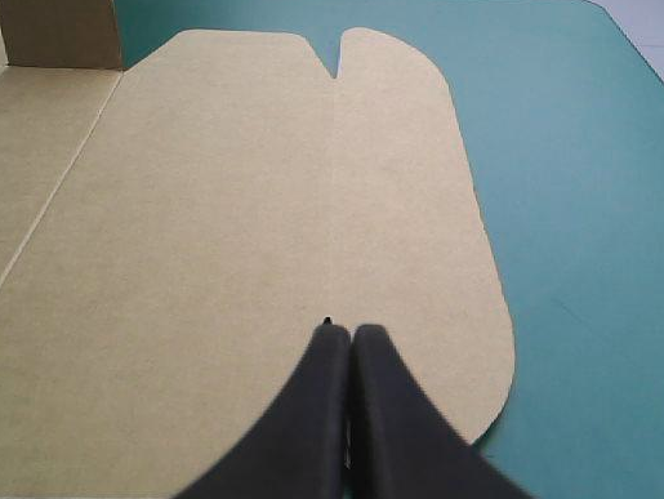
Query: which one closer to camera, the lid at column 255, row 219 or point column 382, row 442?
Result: point column 382, row 442
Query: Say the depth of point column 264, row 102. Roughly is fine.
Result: ~51 centimeters
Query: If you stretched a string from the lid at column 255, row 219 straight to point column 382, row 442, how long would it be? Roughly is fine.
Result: ~33 centimeters
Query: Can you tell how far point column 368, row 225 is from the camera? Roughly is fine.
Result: ~41 centimeters
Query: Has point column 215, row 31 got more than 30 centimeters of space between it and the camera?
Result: yes
